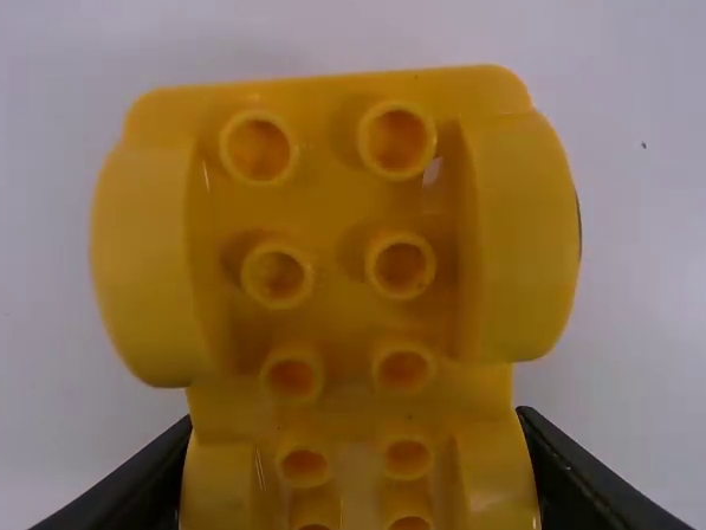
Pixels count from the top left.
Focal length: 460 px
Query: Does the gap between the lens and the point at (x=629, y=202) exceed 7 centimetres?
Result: Yes
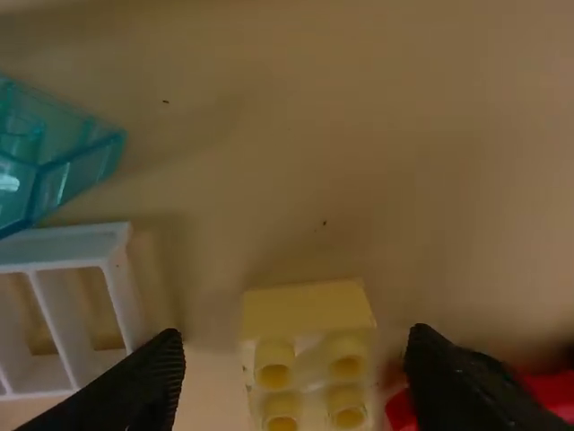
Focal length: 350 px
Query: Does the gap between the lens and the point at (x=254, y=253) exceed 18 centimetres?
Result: No
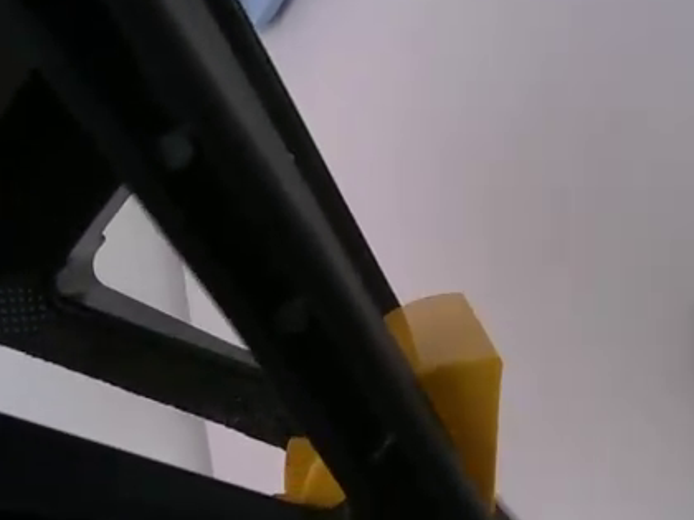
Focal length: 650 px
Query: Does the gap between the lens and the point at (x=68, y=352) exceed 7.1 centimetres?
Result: Yes
